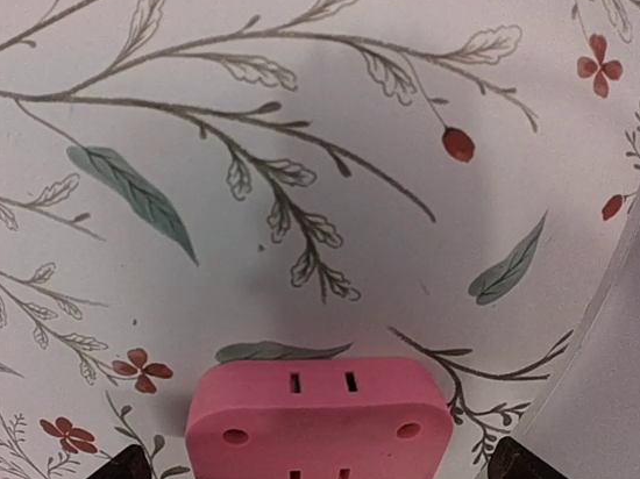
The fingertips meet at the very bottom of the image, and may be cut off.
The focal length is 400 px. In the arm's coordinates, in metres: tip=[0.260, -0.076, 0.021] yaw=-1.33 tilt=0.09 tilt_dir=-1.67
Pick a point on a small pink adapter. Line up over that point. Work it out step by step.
Small pink adapter: pixel (318, 436)
Where the gripper would land: (319, 469)
Error right in the image ≈ 0.000 m
Error up in the image ≈ 0.017 m
Image right, in the arm's axes = (cos(yaw), sin(yaw)) = (cos(-1.33), sin(-1.33)) = (0.238, -0.971)
Image up, in the arm's axes = (-sin(yaw), cos(yaw)) = (0.971, 0.238)
Move = error right × image right + error up × image up = 0.000 × (0.238, -0.971) + 0.017 × (0.971, 0.238) = (0.017, 0.004) m
Target = tip + move = (0.260, -0.076) + (0.017, 0.004) = (0.277, -0.072) m
Length of the move = √(0.017² + 0.004²) = 0.017 m
Lined up before moving (within 0.02 m)? 0.017 < 0.02, so yes
